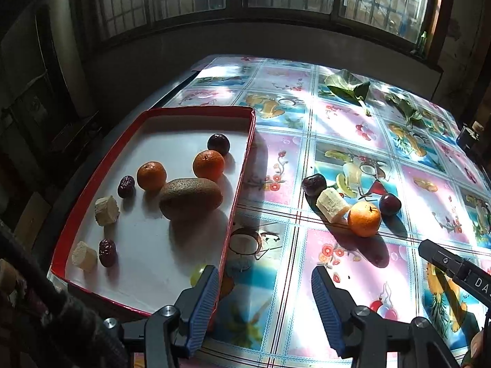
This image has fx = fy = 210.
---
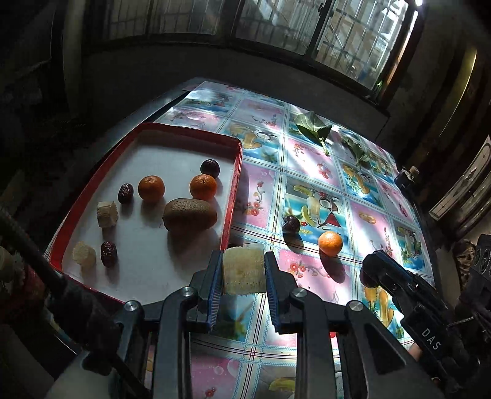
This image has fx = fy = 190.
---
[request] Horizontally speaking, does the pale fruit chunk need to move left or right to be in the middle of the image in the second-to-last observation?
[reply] left
